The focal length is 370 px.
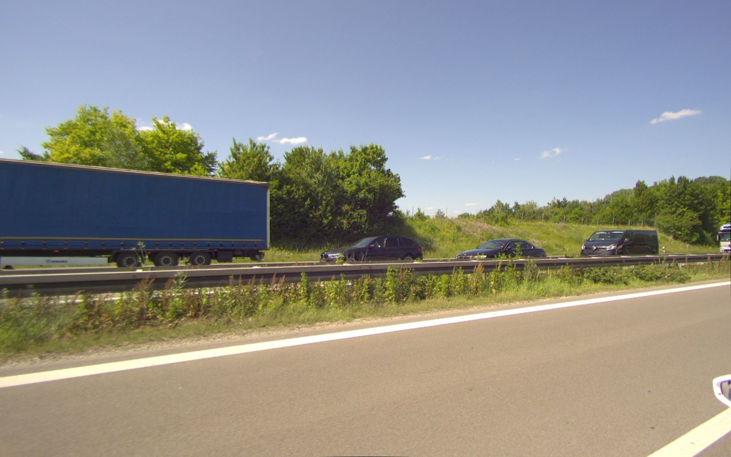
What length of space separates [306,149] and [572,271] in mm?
25948

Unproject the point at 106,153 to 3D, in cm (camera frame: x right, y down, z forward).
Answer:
(-1843, -526, 2643)

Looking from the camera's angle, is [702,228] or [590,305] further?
[702,228]

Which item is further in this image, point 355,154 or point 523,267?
point 355,154

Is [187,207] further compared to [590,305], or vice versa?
[187,207]

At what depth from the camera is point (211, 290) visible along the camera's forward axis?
6.24 metres

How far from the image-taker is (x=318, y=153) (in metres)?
33.0

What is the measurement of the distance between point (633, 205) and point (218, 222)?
277 ft

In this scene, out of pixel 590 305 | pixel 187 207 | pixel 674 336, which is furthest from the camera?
pixel 187 207

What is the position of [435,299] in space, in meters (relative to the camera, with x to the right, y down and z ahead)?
(1.37, 1.34, 7.61)

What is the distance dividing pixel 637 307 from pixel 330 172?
28.0m

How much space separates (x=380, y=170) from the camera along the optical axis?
40.9 meters

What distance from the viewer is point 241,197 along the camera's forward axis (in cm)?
1747

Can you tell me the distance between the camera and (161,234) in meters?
15.7

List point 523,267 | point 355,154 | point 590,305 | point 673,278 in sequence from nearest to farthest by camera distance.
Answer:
point 590,305
point 523,267
point 673,278
point 355,154

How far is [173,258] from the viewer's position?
574 centimetres

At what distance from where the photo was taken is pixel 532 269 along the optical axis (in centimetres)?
1027

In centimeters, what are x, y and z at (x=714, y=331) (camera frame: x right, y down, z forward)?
(535, 149, 579)

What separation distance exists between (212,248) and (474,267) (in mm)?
12573

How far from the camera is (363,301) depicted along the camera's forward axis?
23.7 feet

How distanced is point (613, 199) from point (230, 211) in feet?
274

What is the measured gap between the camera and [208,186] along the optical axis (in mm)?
16719

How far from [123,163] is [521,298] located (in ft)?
94.2
